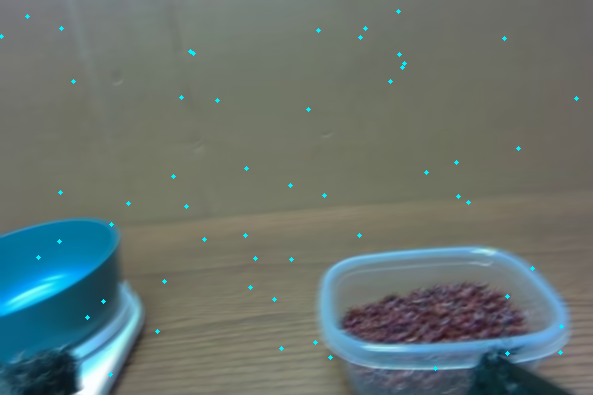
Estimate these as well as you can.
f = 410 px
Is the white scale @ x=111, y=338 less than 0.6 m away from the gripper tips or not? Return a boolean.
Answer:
True
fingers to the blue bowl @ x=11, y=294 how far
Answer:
0.414 m
